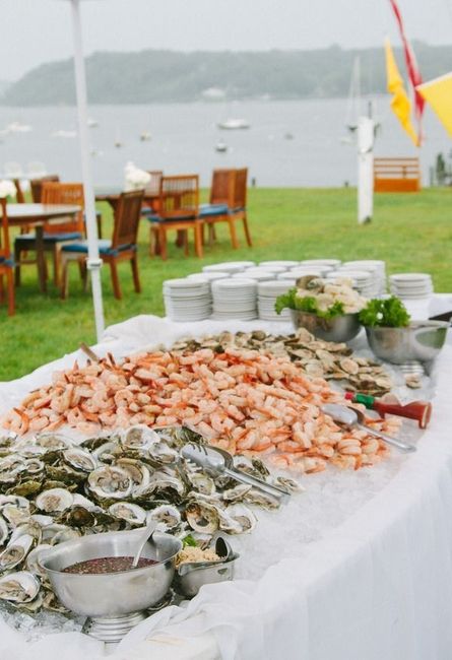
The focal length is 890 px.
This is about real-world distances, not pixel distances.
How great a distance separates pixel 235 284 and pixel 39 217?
13.9ft

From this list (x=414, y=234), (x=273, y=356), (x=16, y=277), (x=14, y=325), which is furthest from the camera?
(x=414, y=234)

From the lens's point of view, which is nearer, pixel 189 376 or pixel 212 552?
pixel 212 552

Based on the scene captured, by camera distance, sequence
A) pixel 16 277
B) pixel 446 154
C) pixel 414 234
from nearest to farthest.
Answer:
pixel 16 277
pixel 414 234
pixel 446 154

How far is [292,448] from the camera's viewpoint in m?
2.12

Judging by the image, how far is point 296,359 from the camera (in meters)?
2.84

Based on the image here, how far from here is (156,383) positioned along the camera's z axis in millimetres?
2439

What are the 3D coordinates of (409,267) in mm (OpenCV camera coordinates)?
(1879, -639, 9078)

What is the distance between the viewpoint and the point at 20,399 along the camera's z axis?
2.71 meters

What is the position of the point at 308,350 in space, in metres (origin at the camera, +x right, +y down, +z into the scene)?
(0.27, 0.07, 2.89)

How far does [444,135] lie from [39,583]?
234 feet

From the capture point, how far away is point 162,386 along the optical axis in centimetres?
243

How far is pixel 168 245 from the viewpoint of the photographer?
446 inches

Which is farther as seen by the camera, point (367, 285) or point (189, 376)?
point (367, 285)

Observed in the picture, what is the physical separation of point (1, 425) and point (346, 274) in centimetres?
178

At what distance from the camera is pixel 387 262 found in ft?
30.9

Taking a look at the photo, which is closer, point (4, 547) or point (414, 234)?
point (4, 547)

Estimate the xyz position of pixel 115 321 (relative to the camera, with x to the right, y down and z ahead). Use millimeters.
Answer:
(-863, -67, 6926)

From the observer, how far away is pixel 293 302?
10.6ft

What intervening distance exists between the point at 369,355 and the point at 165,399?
3.27 feet

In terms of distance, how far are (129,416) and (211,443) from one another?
253mm

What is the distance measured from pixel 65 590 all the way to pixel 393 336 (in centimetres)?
176

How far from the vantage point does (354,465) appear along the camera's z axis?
2092 mm
